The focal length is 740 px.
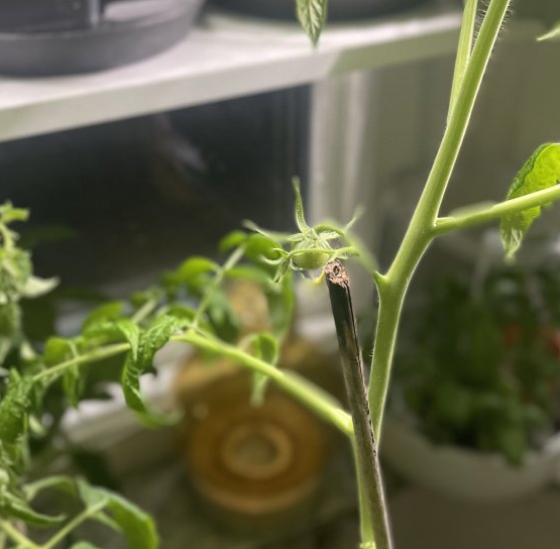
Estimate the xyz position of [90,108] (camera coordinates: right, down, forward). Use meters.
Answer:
(-0.14, -0.12, 0.54)

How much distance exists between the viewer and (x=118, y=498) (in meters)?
0.48

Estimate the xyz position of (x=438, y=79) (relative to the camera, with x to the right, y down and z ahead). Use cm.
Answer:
(16, -19, 72)

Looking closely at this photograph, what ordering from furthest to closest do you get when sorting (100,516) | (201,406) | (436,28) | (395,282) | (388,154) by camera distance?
(201,406)
(388,154)
(436,28)
(100,516)
(395,282)

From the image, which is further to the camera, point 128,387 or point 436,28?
point 436,28

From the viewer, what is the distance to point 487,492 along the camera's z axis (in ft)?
2.84

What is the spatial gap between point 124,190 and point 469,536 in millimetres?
810

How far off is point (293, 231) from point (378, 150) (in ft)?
0.46

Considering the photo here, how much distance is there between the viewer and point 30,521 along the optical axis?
0.43 m

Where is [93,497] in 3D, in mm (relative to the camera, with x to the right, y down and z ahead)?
(-120, 144, 485)

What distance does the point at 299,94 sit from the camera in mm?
731

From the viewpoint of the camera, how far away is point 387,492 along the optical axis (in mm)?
995

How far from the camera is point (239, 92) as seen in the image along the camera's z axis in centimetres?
60

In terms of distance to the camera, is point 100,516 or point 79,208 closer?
point 100,516

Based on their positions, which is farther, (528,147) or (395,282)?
(528,147)

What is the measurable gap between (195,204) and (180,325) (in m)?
0.36

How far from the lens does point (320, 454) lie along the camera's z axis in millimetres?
951

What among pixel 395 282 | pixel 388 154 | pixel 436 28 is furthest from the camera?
pixel 388 154

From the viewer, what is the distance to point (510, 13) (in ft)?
1.20

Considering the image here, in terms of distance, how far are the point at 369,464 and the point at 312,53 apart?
37 cm

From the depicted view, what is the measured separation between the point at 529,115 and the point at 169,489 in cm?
64

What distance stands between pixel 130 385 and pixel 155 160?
1.17 feet

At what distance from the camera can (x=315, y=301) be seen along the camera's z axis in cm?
98
